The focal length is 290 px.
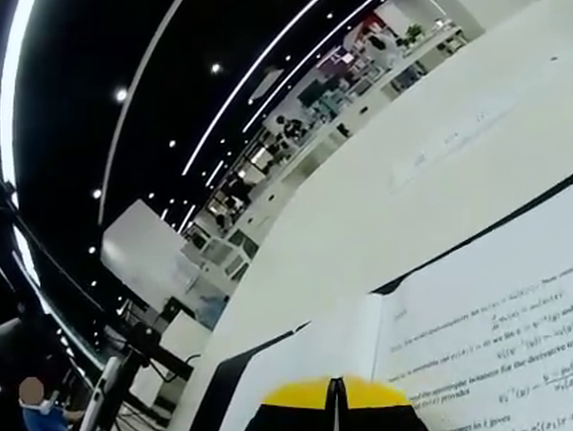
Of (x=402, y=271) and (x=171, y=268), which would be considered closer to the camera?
(x=402, y=271)

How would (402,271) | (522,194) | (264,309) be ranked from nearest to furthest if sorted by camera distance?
1. (522,194)
2. (402,271)
3. (264,309)

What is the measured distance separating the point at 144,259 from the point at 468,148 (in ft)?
15.154

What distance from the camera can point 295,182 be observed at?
8.838 feet

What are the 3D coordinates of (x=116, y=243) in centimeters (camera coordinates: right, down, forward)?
(-281.2, 33.8, 406.2)

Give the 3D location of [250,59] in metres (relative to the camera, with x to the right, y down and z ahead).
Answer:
(-0.713, -2.745, 4.474)

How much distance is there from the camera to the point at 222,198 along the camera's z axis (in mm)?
5326

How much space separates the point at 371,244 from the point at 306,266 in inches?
4.98

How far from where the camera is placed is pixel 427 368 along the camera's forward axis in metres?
0.095

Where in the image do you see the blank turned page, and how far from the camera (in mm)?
[320, 345], 183 mm

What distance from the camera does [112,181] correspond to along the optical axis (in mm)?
3835

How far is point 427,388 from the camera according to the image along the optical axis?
0.287 feet

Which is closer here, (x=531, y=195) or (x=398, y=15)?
(x=531, y=195)

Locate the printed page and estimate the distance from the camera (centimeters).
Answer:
[562,372], 4.4 centimeters

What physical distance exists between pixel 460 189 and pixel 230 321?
44.0 cm

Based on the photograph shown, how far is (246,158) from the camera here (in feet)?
18.196

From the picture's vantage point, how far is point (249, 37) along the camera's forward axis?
3.922 metres

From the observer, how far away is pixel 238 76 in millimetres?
4634
